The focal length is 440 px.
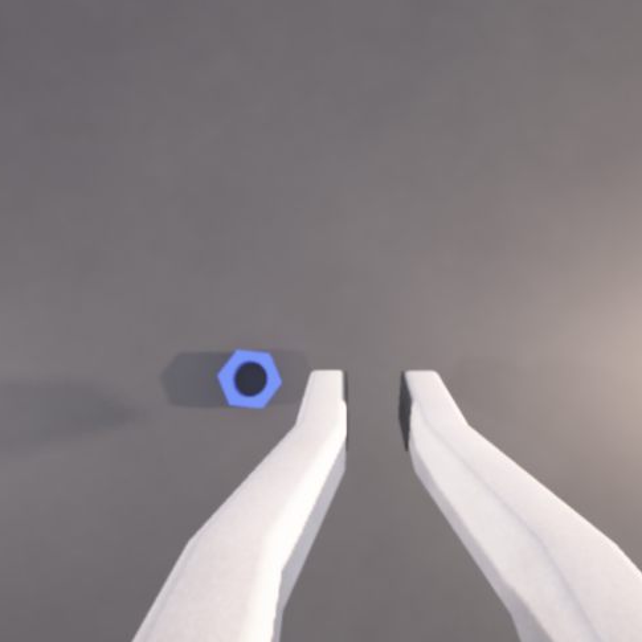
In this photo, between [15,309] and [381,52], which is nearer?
[15,309]

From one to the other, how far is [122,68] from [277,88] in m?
0.062

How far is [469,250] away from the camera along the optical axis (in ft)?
0.584

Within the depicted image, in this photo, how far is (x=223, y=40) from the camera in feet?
0.607

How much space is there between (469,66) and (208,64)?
0.112m

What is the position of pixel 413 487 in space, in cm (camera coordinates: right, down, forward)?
(3.5, 6.3, 16.3)

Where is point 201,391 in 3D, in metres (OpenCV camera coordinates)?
(-0.044, 0.026, 0.163)

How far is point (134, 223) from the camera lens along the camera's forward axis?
0.562ft

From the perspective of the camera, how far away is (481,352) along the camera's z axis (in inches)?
6.77

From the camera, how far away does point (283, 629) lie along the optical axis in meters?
0.153

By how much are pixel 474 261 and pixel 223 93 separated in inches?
4.89

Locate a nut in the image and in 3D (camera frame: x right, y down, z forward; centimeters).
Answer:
[230,377], at (-3.1, 2.0, 15.5)

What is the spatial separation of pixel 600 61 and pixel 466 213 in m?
0.100

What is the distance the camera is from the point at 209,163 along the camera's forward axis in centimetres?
17.7

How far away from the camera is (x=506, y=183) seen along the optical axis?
0.602 feet

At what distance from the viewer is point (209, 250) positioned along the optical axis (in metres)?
0.171
